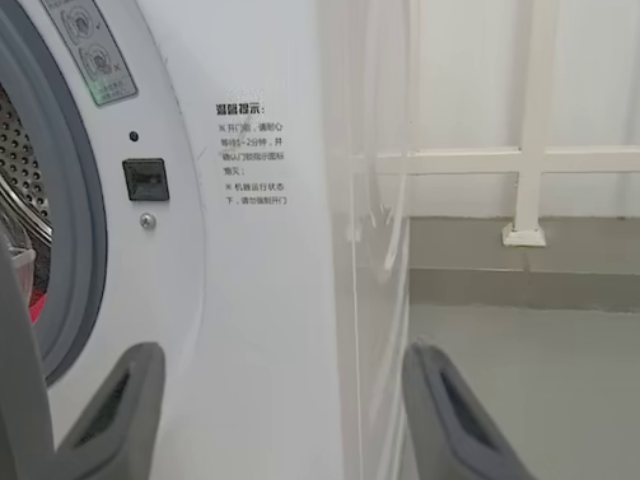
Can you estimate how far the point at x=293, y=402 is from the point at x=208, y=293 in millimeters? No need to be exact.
77
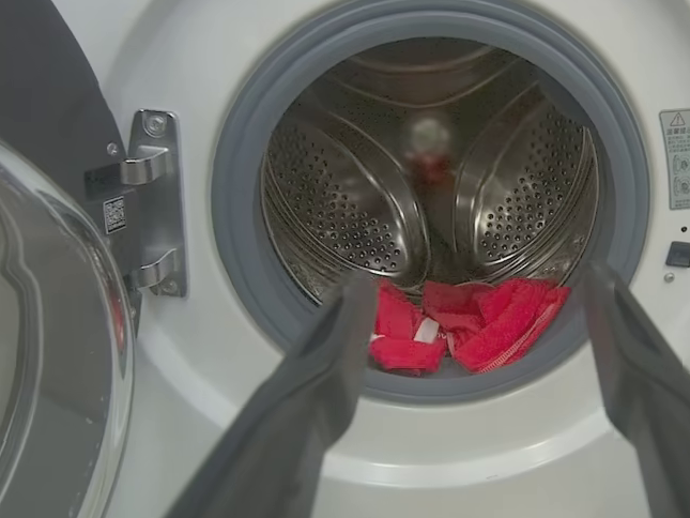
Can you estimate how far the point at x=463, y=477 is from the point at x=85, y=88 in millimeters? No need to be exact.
422
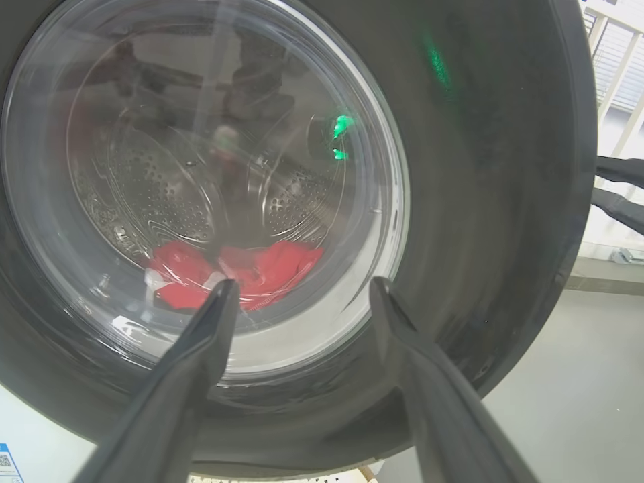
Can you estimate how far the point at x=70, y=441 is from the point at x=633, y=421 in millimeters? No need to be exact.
1220
